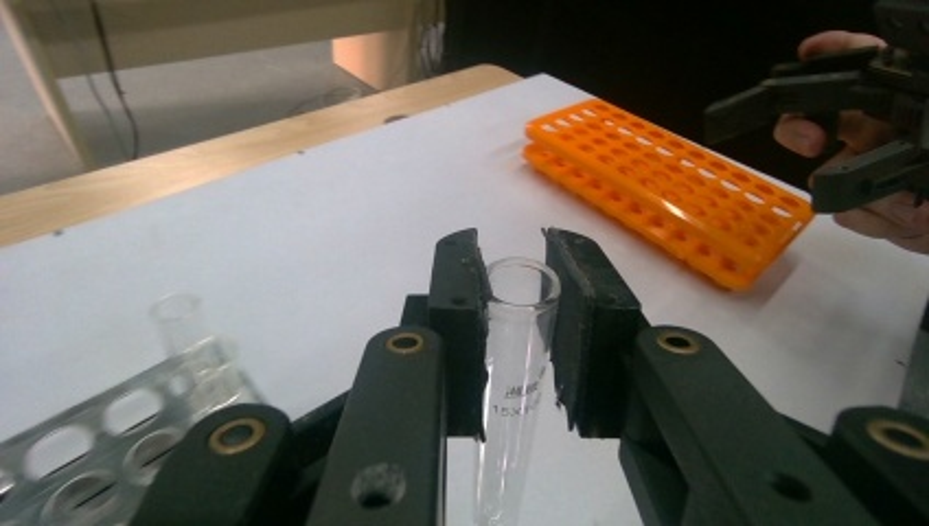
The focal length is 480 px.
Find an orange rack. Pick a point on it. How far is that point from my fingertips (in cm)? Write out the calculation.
Where the fingertips would meet: at (507, 290), depth ≈ 11.2 cm
Orange rack: at (704, 209), depth ≈ 38.3 cm
Ahead = object depth - fingertip depth = 38.3 - 11.2 = 27.1 cm
Right of the fingertips ≈ 18.6 cm
Down from the fingertips ≈ -4.9 cm
Distance = √(ahead² + right² + down²) = √(27.1² + 18.6² + (-4.9)²) = 33.2 cm
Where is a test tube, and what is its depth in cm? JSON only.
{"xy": [524, 279], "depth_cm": 9.6}
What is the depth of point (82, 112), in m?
1.316
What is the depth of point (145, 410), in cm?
18.1
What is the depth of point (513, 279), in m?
0.096
